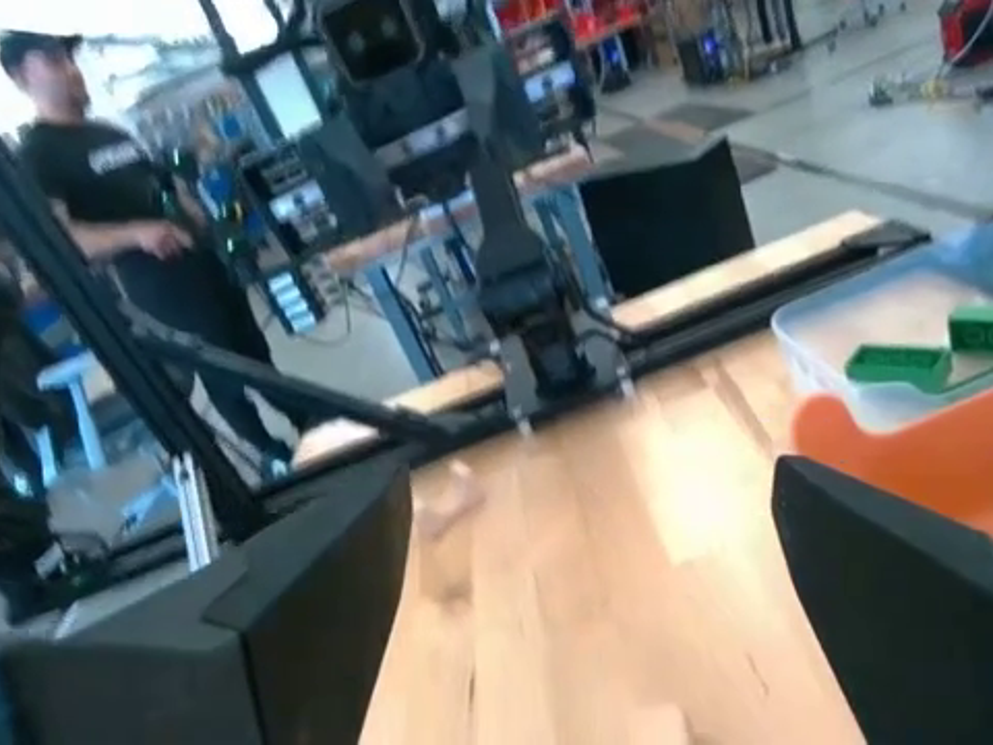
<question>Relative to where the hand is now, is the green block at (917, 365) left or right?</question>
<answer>right</answer>
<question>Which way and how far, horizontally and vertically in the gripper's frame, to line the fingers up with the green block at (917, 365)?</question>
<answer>right 258 millimetres, down 108 millimetres</answer>
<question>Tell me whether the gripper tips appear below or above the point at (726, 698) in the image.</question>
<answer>above</answer>
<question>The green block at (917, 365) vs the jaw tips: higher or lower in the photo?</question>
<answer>higher</answer>
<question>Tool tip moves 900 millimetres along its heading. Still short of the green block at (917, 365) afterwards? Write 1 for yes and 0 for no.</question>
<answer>0</answer>
